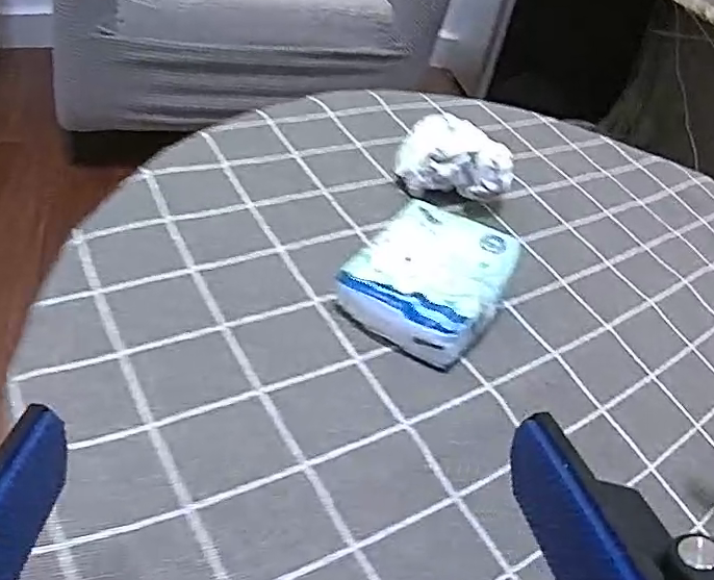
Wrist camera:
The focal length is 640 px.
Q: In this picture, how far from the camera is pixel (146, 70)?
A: 96.7 centimetres
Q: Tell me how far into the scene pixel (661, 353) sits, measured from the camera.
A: 28.2 centimetres
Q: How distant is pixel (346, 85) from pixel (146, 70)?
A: 35.5 centimetres
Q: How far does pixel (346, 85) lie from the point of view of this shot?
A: 110.5 centimetres
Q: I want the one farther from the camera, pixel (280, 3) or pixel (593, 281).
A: pixel (280, 3)
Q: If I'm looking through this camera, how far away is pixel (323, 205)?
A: 30.5 centimetres
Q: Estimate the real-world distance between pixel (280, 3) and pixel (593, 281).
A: 84.2 centimetres
